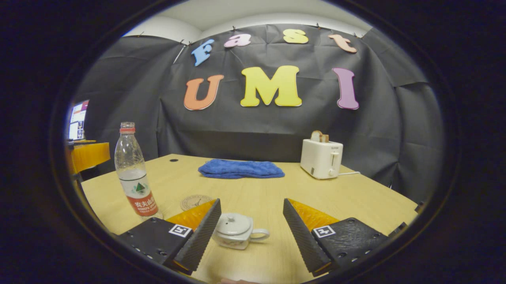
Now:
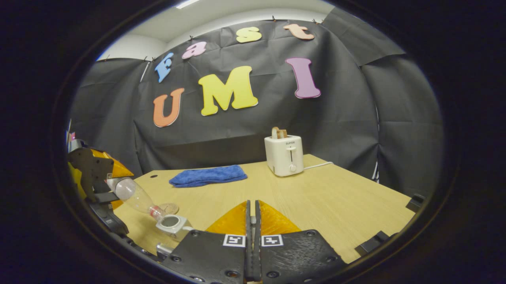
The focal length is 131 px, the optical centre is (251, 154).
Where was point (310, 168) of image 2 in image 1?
[342, 174]
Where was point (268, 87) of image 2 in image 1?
[312, 91]
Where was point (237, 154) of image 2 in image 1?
[269, 152]
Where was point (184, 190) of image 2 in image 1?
[217, 181]
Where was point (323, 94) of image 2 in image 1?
[360, 107]
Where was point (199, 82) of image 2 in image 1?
[242, 72]
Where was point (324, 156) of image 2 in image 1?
[351, 166]
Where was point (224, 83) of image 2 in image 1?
[270, 78]
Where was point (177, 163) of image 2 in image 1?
[202, 150]
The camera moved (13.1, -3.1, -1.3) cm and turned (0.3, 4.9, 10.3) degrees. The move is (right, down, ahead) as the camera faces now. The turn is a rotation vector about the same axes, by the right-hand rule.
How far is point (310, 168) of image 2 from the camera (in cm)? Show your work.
In image 1: (342, 174)
Lens distortion: too large to triangulate
Depth ~ 56.8 cm
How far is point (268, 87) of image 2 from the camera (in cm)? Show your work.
In image 1: (312, 91)
Lens distortion: too large to triangulate
Depth ~ 67.7 cm
